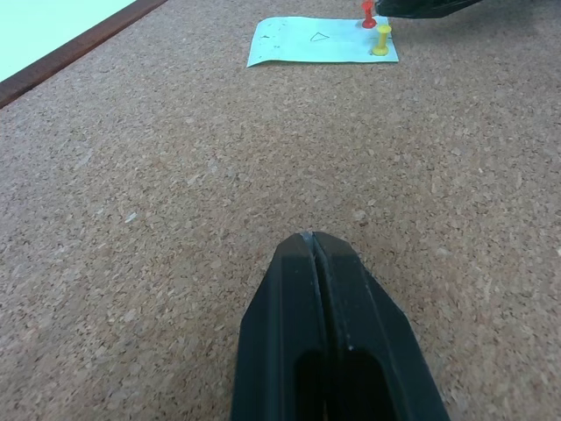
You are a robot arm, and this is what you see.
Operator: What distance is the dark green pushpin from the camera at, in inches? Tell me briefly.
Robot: I can't tell, because I don't see any dark green pushpin.
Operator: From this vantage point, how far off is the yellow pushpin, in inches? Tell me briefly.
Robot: Somewhere near 6.5 inches.
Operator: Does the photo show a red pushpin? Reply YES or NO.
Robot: YES
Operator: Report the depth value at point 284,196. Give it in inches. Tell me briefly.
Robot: About 4.7 inches.
